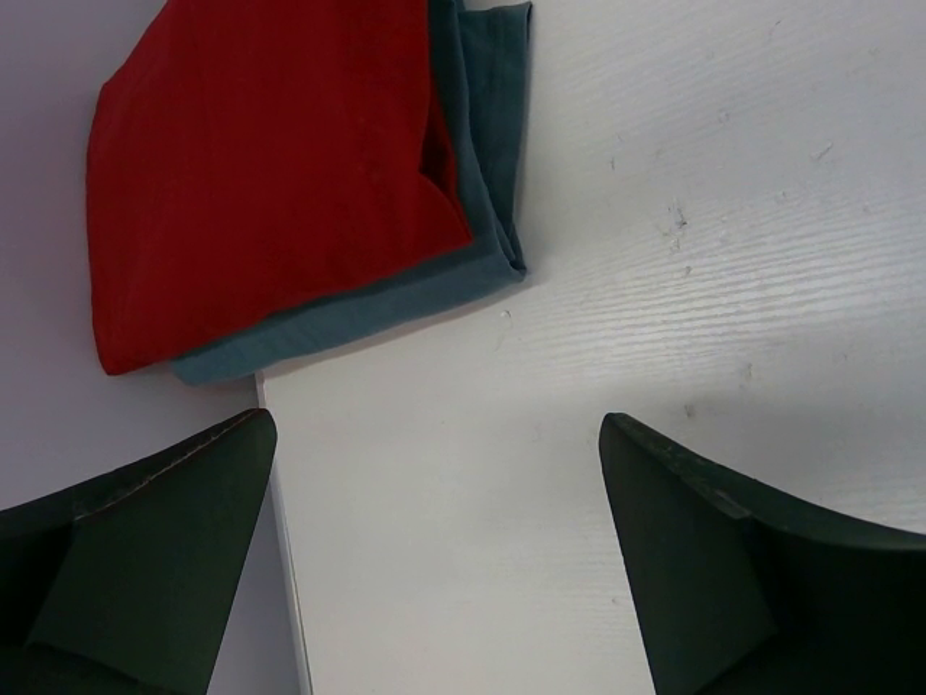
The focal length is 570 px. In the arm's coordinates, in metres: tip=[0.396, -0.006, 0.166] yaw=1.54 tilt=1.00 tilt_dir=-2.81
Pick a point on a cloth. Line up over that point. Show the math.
Cloth: pixel (271, 167)
Going straight down, the gripper lands at: (594, 398)
Gap right in the image ≈ -0.122 m
Gap up in the image ≈ 0.105 m
Image right, in the arm's axes = (cos(yaw), sin(yaw)) = (cos(1.54), sin(1.54)) = (0.031, 1.000)
Image up, in the arm's axes = (-sin(yaw), cos(yaw)) = (-1.000, 0.031)
Move = gap right × image right + gap up × image up = -0.122 × (0.031, 1.000) + 0.105 × (-1.000, 0.031) = (-0.109, -0.119) m
Target = tip + move = (0.396, -0.006) + (-0.109, -0.119) = (0.287, -0.125) m
Length of the move = √((-0.109)² + (-0.119)²) = 0.161 m
Already lined up (within 0.02 m)? 0.161 ≥ 0.02, so no
